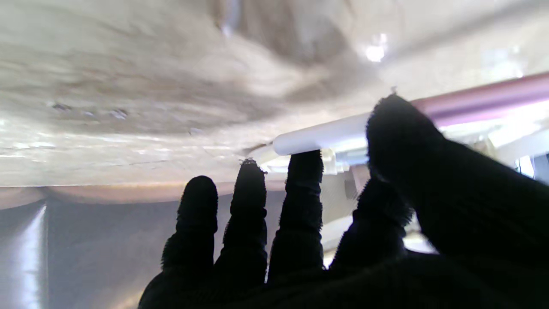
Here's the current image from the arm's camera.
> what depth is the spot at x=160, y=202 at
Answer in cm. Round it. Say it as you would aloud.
Forty-six centimetres
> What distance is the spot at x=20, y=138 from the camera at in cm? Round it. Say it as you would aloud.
Fourteen centimetres
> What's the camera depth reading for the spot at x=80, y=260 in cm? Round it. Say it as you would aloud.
Thirty-five centimetres
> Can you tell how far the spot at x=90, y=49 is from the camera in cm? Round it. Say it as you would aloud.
Seven centimetres
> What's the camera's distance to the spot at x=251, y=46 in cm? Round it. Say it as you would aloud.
Eight centimetres
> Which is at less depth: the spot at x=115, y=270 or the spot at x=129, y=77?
The spot at x=129, y=77
